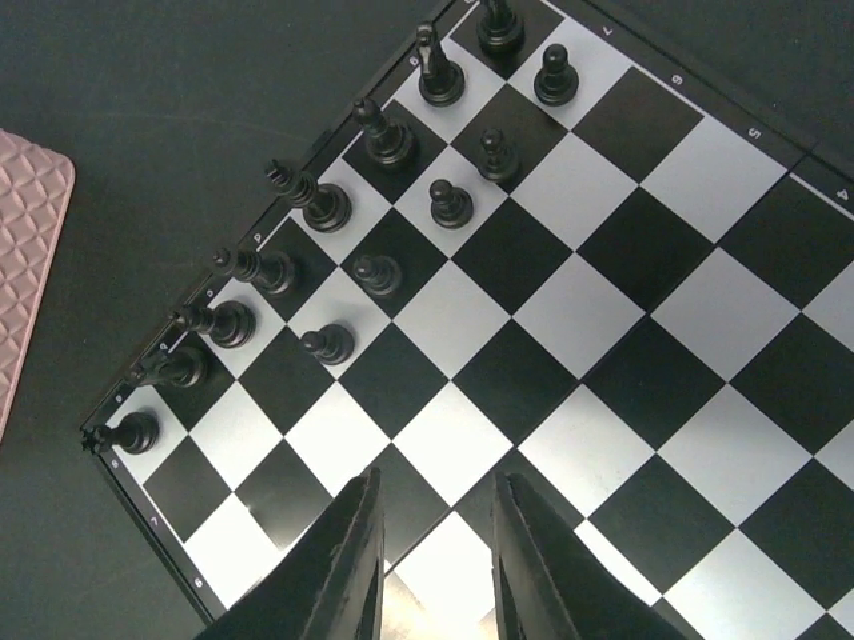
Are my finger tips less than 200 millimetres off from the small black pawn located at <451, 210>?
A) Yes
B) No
A)

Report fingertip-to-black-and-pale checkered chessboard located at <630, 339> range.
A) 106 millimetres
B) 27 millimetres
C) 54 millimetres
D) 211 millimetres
A)

